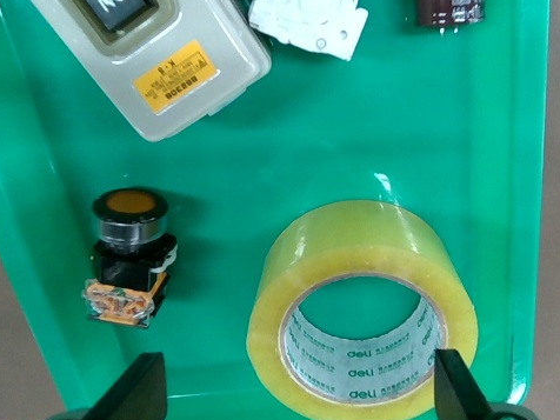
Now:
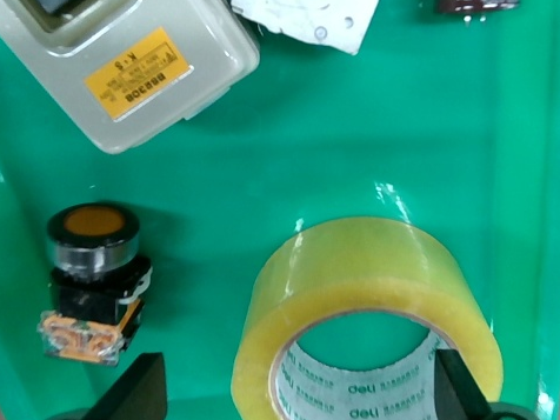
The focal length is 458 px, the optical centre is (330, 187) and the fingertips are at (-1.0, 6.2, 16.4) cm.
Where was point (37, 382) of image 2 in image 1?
[79, 344]
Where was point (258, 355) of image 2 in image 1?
[269, 313]
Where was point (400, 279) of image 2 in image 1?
[389, 247]
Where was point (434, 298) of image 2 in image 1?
[418, 263]
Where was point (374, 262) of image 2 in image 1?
[367, 234]
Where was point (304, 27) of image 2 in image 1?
[307, 39]
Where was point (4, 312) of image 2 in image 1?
[53, 280]
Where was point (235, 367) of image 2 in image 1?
[250, 324]
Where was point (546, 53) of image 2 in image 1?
[507, 59]
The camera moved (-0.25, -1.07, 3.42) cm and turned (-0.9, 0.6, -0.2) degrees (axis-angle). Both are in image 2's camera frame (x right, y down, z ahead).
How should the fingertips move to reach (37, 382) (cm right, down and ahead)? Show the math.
In image 1: (79, 344)
Lens distortion: small
Without the rotation = (79, 344) rotated by (0.9, -0.6, 0.2) degrees = (74, 336)
Shift in y = 336 - 382 = -46 px
Pixels from centre = 336 - 187 = 149 px
Depth = (focal length · move down - pixels from centre · move ahead) / shift = (458 · (-1.07) - 149 · 3.42) / (-46) = (-490.06 - 509.58) / (-46) = -999.64 / (-46) = 21.7 cm
Right of the camera ≈ -14.1 cm
Down from the camera ≈ 9.4 cm
Offset = (right, down, depth) - fingertips = (-14.1, 9.4, 21.7) - (-1.0, 6.2, 16.4) = (-13.1, 3.2, 5.3) cm
Between the fingers? no
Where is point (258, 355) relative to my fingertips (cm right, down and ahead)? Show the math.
In image 1: (269, 313)
Lens distortion: small
Without the rotation = (269, 313) rotated by (0.9, -0.6, 0.2) degrees = (264, 305)
Shift in y = 305 - 355 = -50 px
Pixels from centre = 305 - 187 = 118 px
Depth = (focal length · move down - pixels from centre · move ahead) / shift = (458 · (-1.07) - 118 · 3.42) / (-50) = (-490.06 - 403.56) / (-50) = -893.62 / (-50) = 17.9 cm
Right of the camera = (x - centre x) · depth / focal length = (258 - 330) · 17.9 / 458 = -2.8 cm
Down from the camera = (y - centre y) · depth / focal length = (355 - 187) · 17.9 / 458 = 6.6 cm
Offset = (right, down, depth) - fingertips = (-2.8, 6.6, 17.9) - (-1.0, 6.2, 16.4) = (-1.8, 0.4, 1.5) cm
Between the fingers? maybe
